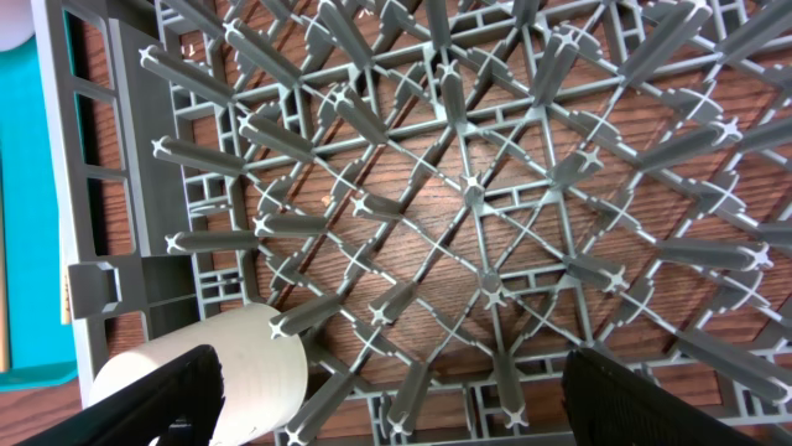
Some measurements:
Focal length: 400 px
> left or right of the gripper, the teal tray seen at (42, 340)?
left
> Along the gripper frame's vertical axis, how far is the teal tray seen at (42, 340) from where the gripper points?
0.161 m down
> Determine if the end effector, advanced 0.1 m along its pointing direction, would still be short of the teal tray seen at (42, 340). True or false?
true
